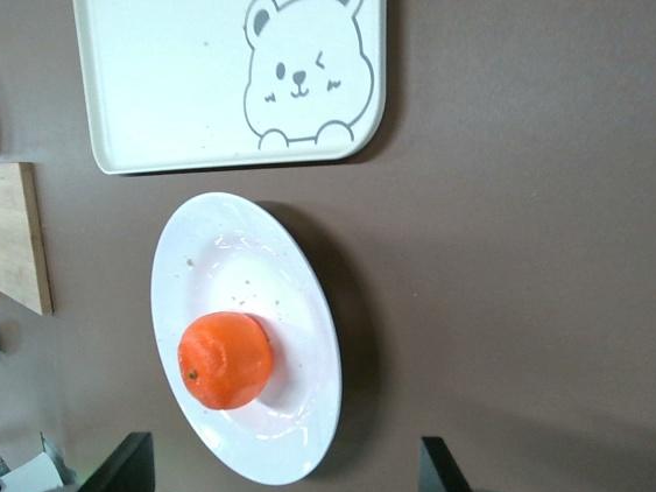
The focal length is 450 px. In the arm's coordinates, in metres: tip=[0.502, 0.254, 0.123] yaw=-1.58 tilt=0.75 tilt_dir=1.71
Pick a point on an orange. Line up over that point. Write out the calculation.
Orange: pixel (225, 356)
Spot straight below the gripper: (450, 350)
Error right in the picture ≈ -0.146 m
Error up in the picture ≈ -0.026 m
Picture right, in the arm's axes = (cos(yaw), sin(yaw)) = (cos(-1.58), sin(-1.58)) = (-0.009, -1.000)
Picture up, in the arm's axes = (-sin(yaw), cos(yaw)) = (1.000, -0.009)
Move = error right × picture right + error up × picture up = -0.146 × (-0.009, -1.000) + (-0.026) × (1.000, -0.009) = (-0.025, 0.146) m
New position = tip + move = (0.502, 0.254) + (-0.025, 0.146) = (0.477, 0.400) m
Length of the move = √((-0.025)² + 0.146²) = 0.148 m
Lined up before the move (within 0.02 m)? 0.148 ≥ 0.02, so no
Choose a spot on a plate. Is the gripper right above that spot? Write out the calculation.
Plate: pixel (225, 257)
Spot straight below the gripper: (450, 350)
Error right in the picture ≈ -0.196 m
Error up in the picture ≈ 0.034 m
Picture right, in the arm's axes = (cos(yaw), sin(yaw)) = (cos(-1.58), sin(-1.58)) = (-0.009, -1.000)
Picture up, in the arm's axes = (-sin(yaw), cos(yaw)) = (1.000, -0.009)
Move = error right × picture right + error up × picture up = -0.196 × (-0.009, -1.000) + 0.034 × (1.000, -0.009) = (0.036, 0.196) m
New position = tip + move = (0.502, 0.254) + (0.036, 0.196) = (0.538, 0.450) m
Length of the move = √(0.036² + 0.196²) = 0.199 m
Lined up (within 0.02 m)? 0.199 ≥ 0.02, so no
